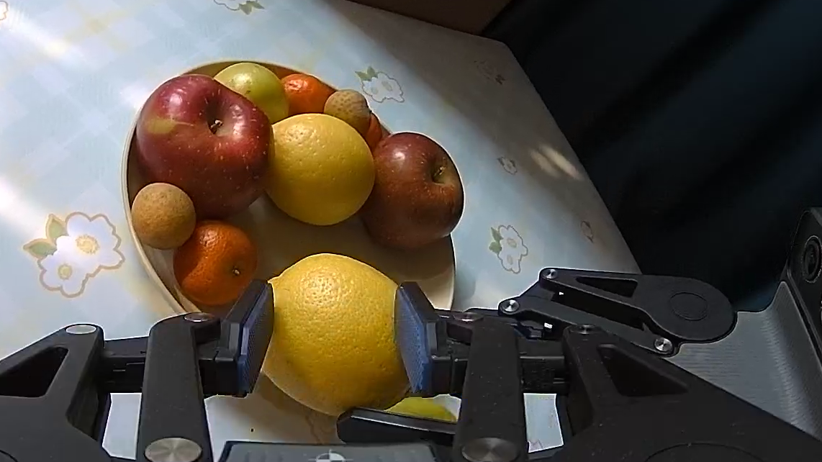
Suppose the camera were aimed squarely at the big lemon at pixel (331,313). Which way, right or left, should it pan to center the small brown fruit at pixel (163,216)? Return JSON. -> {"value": "left"}
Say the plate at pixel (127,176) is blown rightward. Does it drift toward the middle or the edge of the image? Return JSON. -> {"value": "the middle"}
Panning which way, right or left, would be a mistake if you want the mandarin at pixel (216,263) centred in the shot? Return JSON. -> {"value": "right"}
